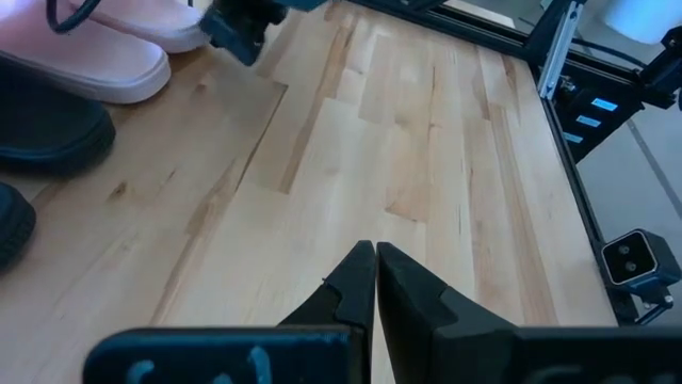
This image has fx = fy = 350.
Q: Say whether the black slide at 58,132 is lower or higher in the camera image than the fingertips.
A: higher
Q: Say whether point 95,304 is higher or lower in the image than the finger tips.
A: lower
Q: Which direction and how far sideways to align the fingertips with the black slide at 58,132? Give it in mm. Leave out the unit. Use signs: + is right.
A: -234
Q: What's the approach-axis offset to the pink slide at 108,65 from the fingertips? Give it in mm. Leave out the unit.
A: 251
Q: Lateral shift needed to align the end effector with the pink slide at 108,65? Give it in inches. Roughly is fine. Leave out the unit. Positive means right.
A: -9
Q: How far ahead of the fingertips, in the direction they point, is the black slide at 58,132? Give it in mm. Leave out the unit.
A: 170
